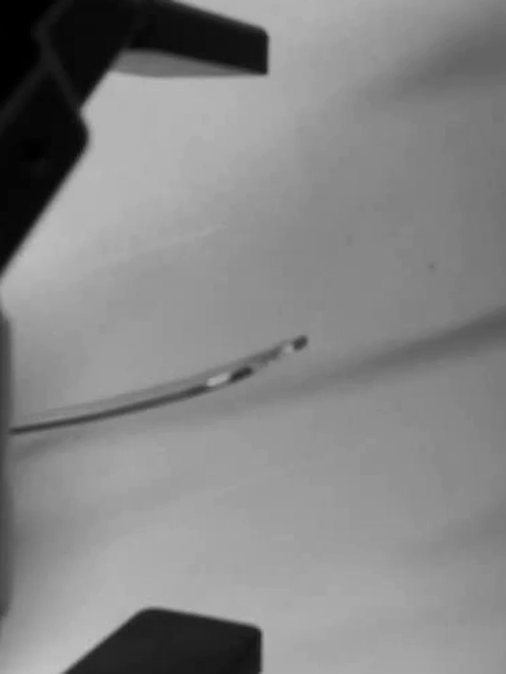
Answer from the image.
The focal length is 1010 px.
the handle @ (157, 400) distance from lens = 23.2 centimeters.
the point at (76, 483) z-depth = 24.6 centimeters.
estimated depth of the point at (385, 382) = 21.9 centimeters.
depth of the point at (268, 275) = 21.4 centimeters.
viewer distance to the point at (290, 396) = 22.5 centimeters.
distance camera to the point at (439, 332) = 21.2 centimeters.
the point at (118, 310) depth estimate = 22.5 centimeters.
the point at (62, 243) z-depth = 22.1 centimeters.
